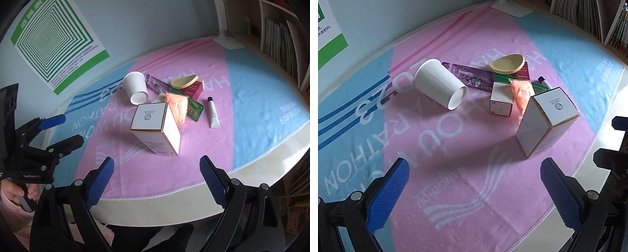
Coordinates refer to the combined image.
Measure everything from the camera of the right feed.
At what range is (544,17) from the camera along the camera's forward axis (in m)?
0.498

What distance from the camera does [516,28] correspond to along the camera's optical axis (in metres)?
0.451

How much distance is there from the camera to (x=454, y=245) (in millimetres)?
204

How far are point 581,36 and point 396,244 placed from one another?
76.2 centimetres

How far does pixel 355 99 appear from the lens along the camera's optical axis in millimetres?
345

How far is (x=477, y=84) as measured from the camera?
333 millimetres

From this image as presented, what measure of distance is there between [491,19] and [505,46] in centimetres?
16.9

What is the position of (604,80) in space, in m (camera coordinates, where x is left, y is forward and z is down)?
(-0.360, 0.340, -0.119)

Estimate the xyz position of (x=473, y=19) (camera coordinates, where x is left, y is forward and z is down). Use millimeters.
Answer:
(0, 487, -365)

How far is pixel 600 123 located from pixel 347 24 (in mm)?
701

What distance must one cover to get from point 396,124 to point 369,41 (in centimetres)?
33.2

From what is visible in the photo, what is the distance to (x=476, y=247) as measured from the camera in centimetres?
20.2

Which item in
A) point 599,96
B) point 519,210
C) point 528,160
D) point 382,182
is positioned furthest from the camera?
point 599,96

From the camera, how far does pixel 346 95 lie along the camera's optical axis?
1.166ft

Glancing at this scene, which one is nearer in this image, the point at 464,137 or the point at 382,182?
the point at 382,182

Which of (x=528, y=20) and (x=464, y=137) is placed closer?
(x=464, y=137)

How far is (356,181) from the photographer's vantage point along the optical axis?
0.824 ft
